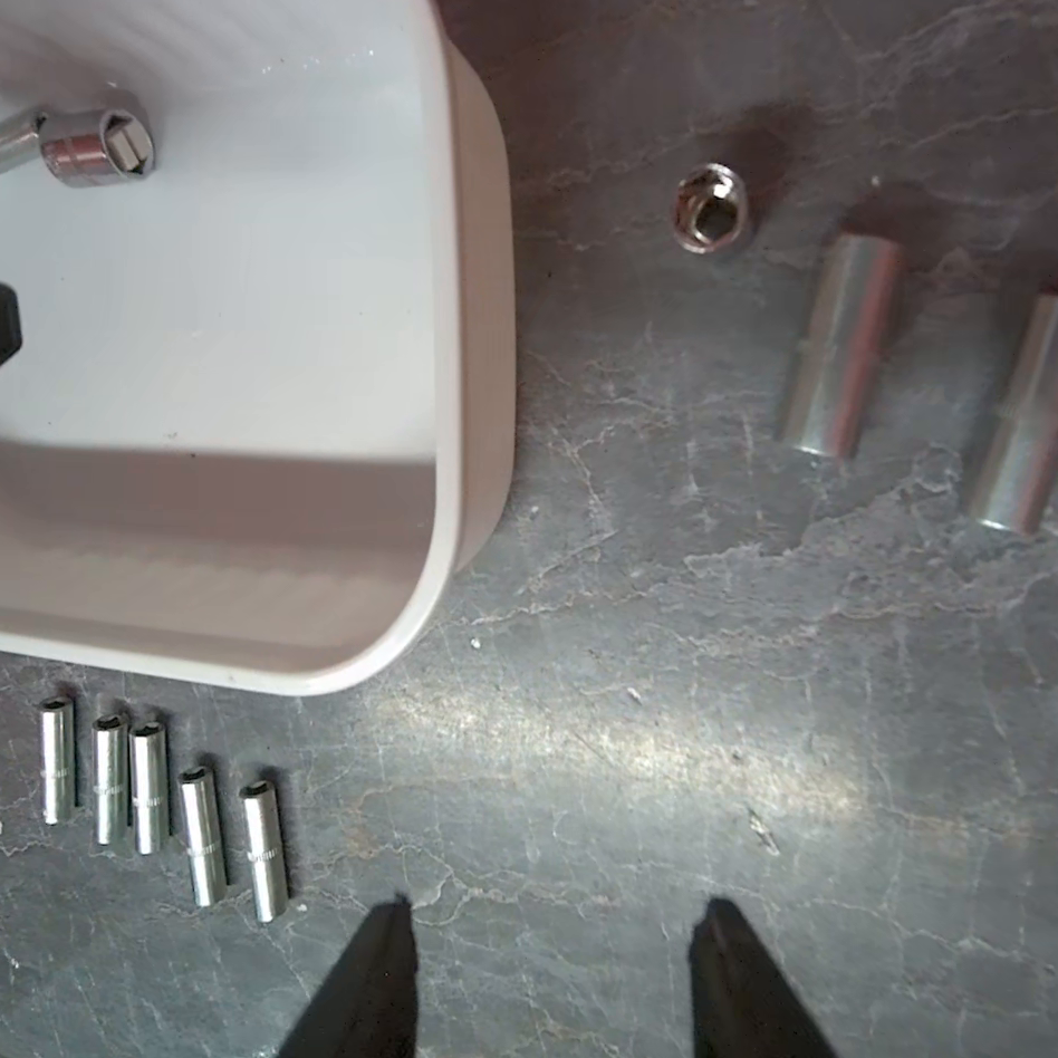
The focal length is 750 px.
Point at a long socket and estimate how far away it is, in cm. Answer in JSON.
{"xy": [261, 811], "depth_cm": 26.6}
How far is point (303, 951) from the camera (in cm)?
28.2
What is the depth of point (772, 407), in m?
0.194
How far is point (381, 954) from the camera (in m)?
0.084
